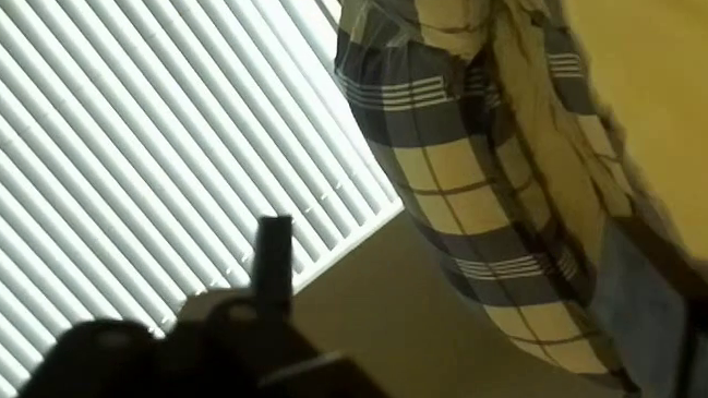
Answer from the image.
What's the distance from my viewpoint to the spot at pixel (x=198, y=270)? I'd say 1.68 metres.
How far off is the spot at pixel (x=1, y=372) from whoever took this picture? Maybe 1.60 metres.
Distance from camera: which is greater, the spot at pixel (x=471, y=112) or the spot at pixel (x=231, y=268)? The spot at pixel (x=231, y=268).
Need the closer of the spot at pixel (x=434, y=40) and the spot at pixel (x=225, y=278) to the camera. The spot at pixel (x=434, y=40), it seems.
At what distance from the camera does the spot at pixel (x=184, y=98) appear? Approximately 1.58 metres.
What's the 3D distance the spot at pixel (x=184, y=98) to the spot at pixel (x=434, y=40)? Just about 0.69 metres.
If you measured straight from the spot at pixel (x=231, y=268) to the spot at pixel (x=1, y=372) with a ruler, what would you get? ~0.50 metres
